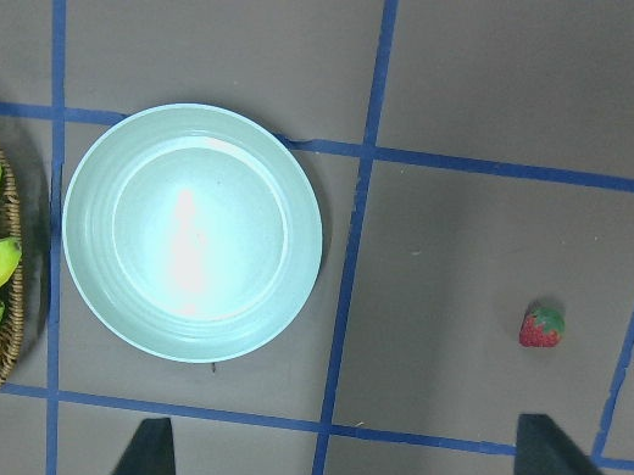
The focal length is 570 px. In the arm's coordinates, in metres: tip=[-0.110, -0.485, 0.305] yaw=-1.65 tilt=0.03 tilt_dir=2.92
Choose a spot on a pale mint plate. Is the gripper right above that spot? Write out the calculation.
Pale mint plate: at (193, 228)
Where the gripper would land: (326, 250)
Gap right in the image ≈ -0.104 m
Gap up in the image ≈ 0.020 m
Image right, in the arm's axes = (cos(yaw), sin(yaw)) = (cos(-1.65), sin(-1.65)) = (-0.079, -0.997)
Image up, in the arm's axes = (-sin(yaw), cos(yaw)) = (0.997, -0.079)
Move = gap right × image right + gap up × image up = -0.104 × (-0.079, -0.997) + 0.020 × (0.997, -0.079) = (0.028, 0.102) m
Goal = tip + move = (-0.110, -0.485) + (0.028, 0.102) = (-0.082, -0.383) m
Length of the move = √(0.028² + 0.102²) = 0.106 m
Lined up (within 0.02 m)? 0.106 ≥ 0.02, so no
